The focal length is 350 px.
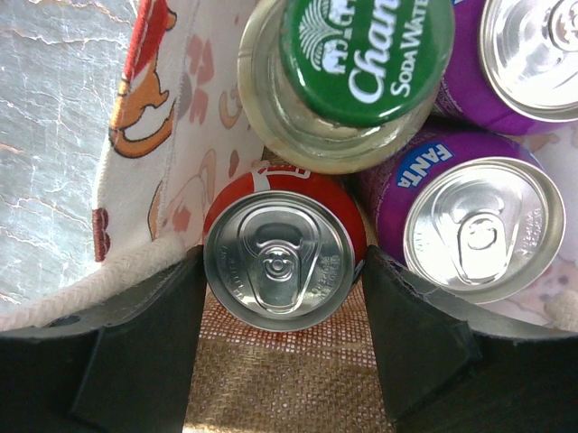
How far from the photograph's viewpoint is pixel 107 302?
0.087m

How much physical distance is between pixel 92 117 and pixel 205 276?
0.499ft

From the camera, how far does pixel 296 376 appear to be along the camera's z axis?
132mm

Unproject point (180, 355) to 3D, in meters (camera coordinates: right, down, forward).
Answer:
(-0.034, 0.043, 0.108)

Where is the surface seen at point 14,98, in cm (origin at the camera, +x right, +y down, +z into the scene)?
(-17.5, -7.6, 22.3)

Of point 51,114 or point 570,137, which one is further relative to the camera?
point 51,114

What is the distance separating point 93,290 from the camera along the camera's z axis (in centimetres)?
8.9

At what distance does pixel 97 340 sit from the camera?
6.1 centimetres

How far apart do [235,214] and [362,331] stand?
72mm

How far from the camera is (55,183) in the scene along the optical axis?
0.789 feet

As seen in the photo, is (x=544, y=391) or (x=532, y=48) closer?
(x=544, y=391)

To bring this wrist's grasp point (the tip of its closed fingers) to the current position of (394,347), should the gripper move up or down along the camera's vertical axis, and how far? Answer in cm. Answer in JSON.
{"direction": "down", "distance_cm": 2.2}

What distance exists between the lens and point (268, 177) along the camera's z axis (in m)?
0.126

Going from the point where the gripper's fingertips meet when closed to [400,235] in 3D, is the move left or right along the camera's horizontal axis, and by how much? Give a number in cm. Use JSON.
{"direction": "right", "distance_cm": 4.5}

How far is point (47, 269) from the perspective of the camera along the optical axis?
264 mm

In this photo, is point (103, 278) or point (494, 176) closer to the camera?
point (103, 278)

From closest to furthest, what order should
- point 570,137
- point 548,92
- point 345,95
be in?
1. point 345,95
2. point 548,92
3. point 570,137

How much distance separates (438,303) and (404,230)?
0.154ft

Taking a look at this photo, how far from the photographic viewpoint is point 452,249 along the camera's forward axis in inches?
5.12

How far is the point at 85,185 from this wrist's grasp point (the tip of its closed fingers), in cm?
16.9

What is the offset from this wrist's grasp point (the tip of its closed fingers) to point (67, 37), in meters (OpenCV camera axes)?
(-0.131, -0.125, 0.059)

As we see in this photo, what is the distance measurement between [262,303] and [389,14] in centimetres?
9.8

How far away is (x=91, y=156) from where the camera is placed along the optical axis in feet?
0.764

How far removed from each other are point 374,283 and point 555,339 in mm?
86

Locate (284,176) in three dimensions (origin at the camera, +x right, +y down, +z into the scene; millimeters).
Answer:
(-1, -15, 126)

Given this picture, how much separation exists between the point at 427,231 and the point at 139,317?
0.100 m

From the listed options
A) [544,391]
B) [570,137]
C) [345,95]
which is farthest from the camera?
[570,137]
